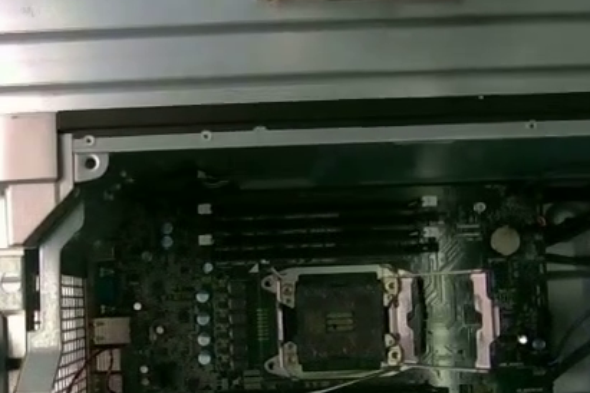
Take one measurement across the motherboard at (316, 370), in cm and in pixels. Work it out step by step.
Physical span ≈ 29.9 cm
Opposite edges: (94, 366), (544, 375)
Span in pixels = sqrt((544 - 94)^2 + (375 - 366)^2) = 450 px
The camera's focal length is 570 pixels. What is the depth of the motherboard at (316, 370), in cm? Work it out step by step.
Distance from the camera = focal length * physical span / span in pixels = 570 * 29.9 / 450 = 37.9 cm
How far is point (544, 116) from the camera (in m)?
0.239
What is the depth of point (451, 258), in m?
0.386
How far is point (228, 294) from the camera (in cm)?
38.5
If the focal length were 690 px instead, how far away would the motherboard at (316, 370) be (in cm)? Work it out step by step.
Distance from the camera = focal length * physical span / span in pixels = 690 * 29.9 / 450 = 45.8 cm
